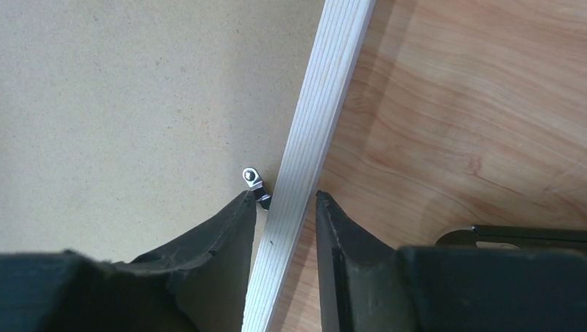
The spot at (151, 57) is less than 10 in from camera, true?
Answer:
yes
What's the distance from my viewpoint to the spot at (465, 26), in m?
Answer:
0.115
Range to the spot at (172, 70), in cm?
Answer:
14.3
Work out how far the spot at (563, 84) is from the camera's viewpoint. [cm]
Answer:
11.3
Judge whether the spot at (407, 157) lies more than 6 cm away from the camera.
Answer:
yes
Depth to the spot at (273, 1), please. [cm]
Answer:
12.3
